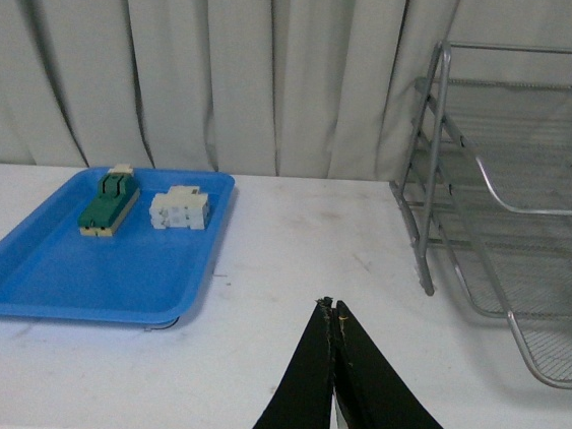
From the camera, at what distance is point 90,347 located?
1.340 ft

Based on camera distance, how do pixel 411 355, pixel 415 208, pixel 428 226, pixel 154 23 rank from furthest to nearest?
1. pixel 415 208
2. pixel 154 23
3. pixel 428 226
4. pixel 411 355

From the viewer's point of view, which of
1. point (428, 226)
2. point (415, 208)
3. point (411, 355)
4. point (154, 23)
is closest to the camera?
point (411, 355)

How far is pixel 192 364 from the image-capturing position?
0.394 meters

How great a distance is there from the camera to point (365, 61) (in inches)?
22.93

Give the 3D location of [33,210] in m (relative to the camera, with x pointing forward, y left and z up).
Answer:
(0.569, 0.357, 0.005)

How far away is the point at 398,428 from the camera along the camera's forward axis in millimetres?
62

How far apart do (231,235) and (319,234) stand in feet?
0.415

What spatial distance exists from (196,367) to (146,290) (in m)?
0.133

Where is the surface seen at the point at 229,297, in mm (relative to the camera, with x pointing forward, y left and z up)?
(474, 66, -97)

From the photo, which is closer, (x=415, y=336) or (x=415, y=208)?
(x=415, y=336)

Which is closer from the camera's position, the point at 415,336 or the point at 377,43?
the point at 415,336

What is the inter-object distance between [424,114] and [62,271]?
1.726 feet

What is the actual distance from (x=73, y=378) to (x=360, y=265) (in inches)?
13.51

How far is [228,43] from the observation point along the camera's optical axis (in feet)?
1.898

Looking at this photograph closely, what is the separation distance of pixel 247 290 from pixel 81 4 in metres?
0.462

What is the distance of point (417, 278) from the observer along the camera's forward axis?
50.9cm

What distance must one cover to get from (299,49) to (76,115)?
37.7cm

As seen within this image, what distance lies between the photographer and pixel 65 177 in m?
0.705

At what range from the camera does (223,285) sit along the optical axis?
491 millimetres

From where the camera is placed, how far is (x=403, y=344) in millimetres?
423

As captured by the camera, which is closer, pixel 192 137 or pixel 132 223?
pixel 132 223

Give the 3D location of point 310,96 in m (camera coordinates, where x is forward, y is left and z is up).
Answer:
(0.626, -0.038, 0.183)
